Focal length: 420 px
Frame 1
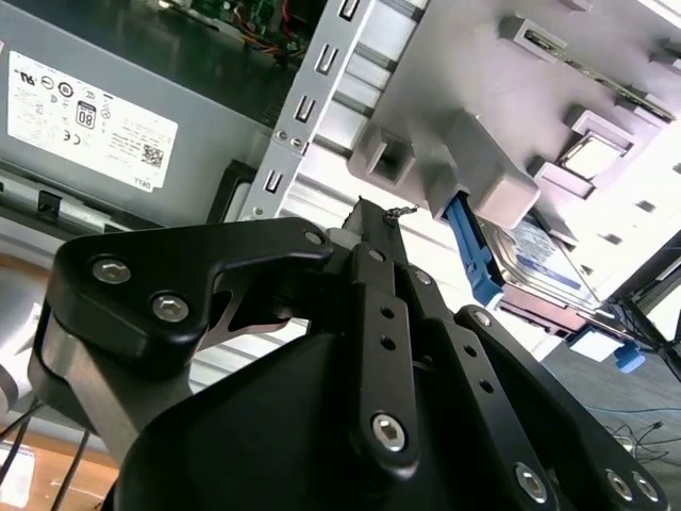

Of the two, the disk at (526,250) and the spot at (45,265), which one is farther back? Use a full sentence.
Comparing the disk at (526,250) with the spot at (45,265), the object at greater depth is the spot at (45,265).
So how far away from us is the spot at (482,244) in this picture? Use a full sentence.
The camera is separated from the spot at (482,244) by 11.0 inches.
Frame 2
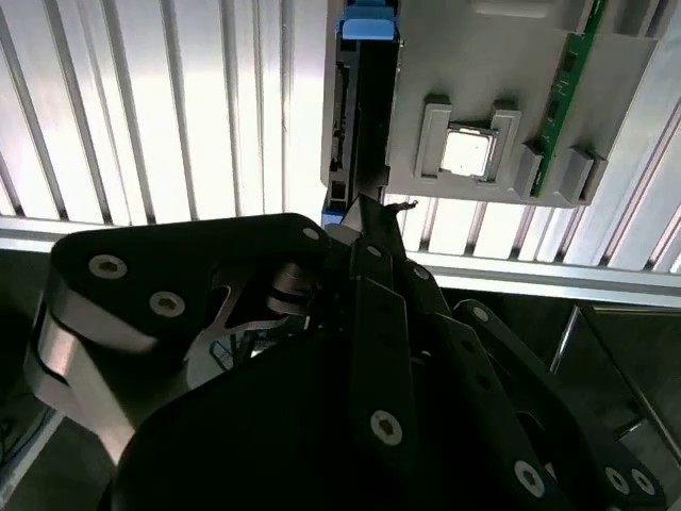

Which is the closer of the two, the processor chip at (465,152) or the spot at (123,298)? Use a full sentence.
Between the processor chip at (465,152) and the spot at (123,298), the one more in the foreground is the spot at (123,298).
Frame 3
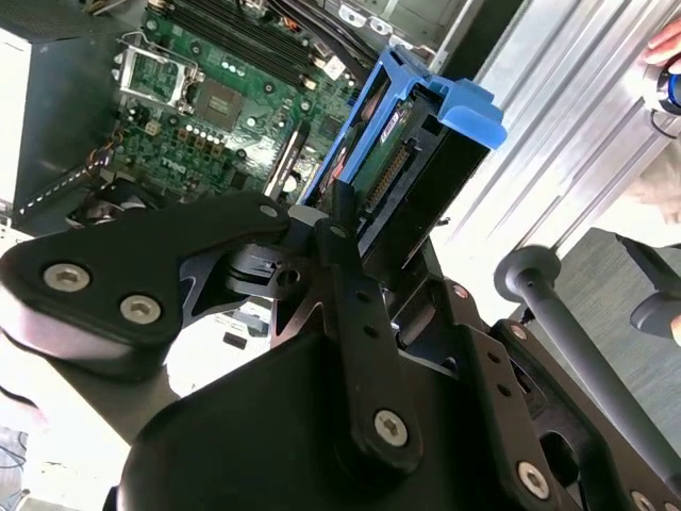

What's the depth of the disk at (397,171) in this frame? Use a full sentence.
The distance between the lens and the disk at (397,171) is 5.2 inches.
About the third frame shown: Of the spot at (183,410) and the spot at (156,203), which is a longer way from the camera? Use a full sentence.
Of the spot at (183,410) and the spot at (156,203), the one sitting further away is the spot at (156,203).
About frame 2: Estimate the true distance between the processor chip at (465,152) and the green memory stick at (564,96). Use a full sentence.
The distance of the processor chip at (465,152) from the green memory stick at (564,96) is about 2.7 inches.
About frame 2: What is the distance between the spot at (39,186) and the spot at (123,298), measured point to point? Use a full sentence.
A string stretched from the spot at (39,186) to the spot at (123,298) would measure 14.2 inches.
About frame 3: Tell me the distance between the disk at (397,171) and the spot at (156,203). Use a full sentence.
The spot at (156,203) lies at a distance from the disk at (397,171) of about 13.6 inches.
